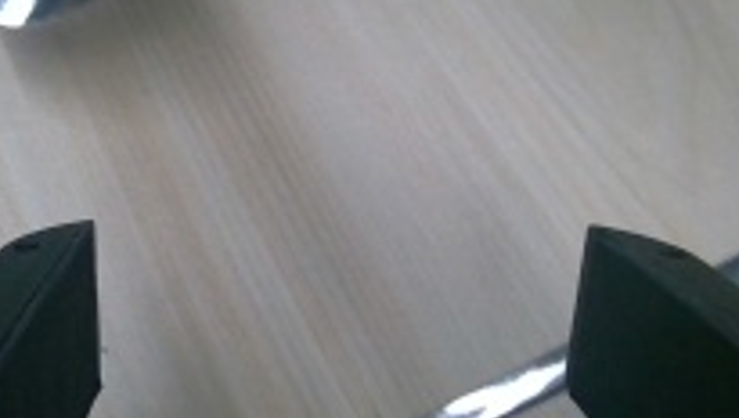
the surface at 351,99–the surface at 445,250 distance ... 1.5 inches
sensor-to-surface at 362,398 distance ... 5.8 inches
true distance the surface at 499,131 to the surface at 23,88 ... 3.9 inches
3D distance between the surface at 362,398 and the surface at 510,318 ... 1.3 inches
